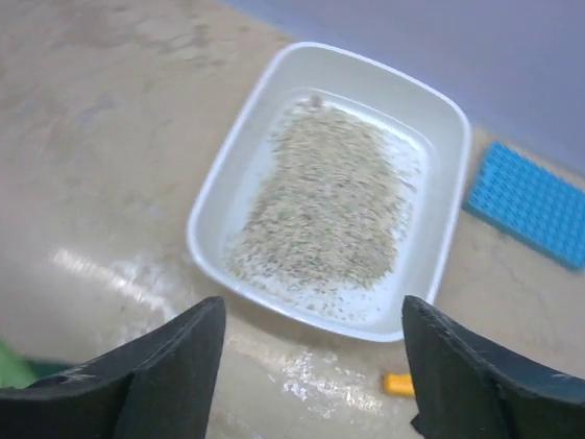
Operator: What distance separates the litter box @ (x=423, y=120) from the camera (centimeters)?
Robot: Close to 58.1 centimeters.
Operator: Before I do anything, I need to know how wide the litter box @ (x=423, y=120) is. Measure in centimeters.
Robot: I'd put it at 27.9 centimeters.
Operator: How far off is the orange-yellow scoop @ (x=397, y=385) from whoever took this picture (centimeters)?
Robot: Somewhere near 45.9 centimeters.
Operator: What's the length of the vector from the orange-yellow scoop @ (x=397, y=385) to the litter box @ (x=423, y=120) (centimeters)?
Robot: approx 36.4 centimeters
